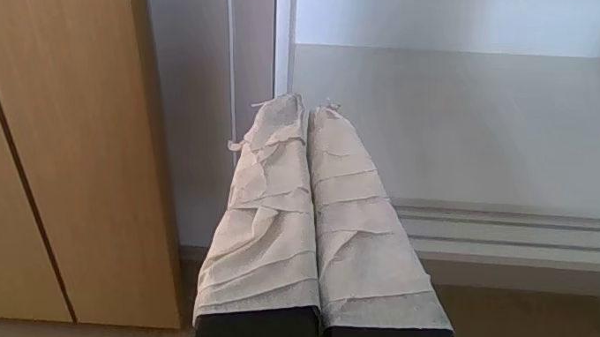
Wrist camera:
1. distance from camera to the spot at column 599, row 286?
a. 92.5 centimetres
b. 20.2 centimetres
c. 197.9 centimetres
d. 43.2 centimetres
a. 92.5 centimetres
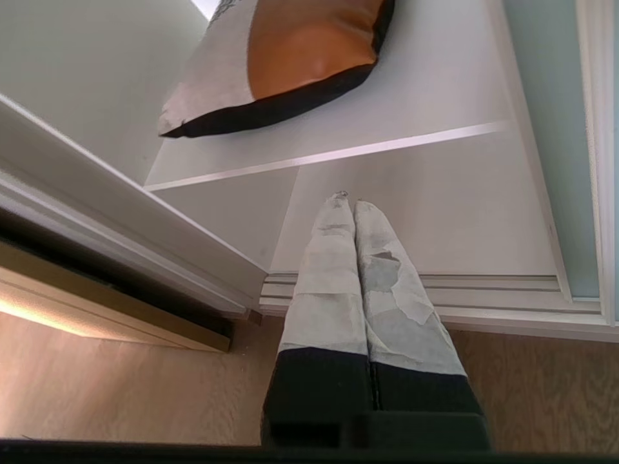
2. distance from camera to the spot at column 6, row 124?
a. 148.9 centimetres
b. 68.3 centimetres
b. 68.3 centimetres
